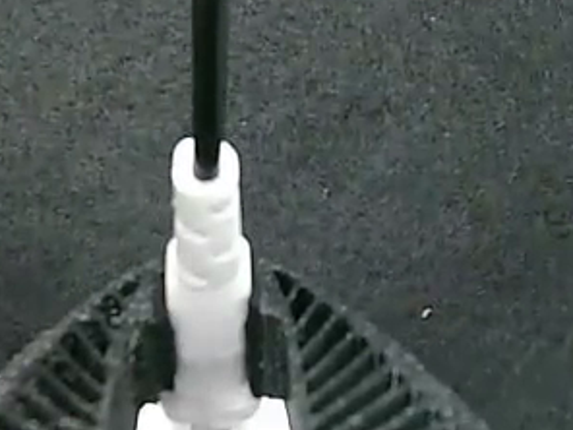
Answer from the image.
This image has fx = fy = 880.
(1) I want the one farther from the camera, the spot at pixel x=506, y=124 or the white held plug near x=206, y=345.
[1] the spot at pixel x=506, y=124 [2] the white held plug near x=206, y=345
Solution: 1
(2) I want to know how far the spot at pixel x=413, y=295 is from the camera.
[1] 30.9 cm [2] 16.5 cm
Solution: 2
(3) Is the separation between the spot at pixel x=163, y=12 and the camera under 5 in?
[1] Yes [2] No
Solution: 2
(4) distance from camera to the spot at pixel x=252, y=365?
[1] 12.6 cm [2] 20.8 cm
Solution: 1
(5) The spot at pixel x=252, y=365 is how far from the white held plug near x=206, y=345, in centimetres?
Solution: 0.9 cm
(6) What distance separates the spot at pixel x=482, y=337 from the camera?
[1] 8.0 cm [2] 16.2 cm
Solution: 2
